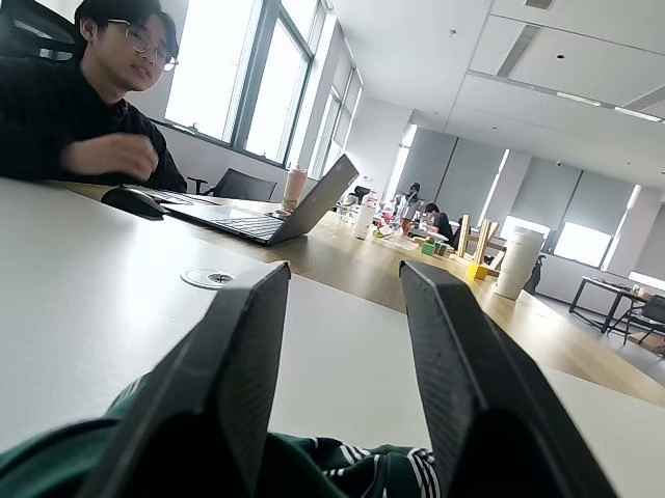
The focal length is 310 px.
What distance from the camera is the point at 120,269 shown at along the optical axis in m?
0.31

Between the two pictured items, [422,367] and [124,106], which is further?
[124,106]

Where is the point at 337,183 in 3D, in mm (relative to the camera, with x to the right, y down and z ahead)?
(4, -198, 790)

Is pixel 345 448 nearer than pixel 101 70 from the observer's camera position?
Yes

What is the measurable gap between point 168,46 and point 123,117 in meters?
0.23

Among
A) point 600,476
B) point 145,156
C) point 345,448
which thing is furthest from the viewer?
point 145,156

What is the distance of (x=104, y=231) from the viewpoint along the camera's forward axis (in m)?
0.39

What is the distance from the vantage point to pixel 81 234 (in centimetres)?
35.9

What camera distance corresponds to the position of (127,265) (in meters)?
0.32

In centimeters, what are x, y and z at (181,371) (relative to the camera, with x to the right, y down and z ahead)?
(-2.9, 2.0, 5.8)

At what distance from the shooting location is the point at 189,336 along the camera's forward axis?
0.209ft

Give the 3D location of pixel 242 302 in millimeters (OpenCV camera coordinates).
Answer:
(-21, 9, 70)

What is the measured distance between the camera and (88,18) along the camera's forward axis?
74.5 centimetres

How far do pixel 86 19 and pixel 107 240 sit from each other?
29.89 inches

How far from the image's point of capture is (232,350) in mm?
61

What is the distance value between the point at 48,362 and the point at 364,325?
0.26m

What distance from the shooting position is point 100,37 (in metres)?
0.75

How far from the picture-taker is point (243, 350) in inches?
2.50

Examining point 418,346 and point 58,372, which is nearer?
point 418,346

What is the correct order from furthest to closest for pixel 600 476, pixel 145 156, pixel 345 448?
pixel 145 156 > pixel 345 448 > pixel 600 476

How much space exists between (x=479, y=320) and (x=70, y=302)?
28.3 cm

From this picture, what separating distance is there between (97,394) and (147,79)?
90.9 centimetres

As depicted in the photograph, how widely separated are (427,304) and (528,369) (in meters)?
0.02
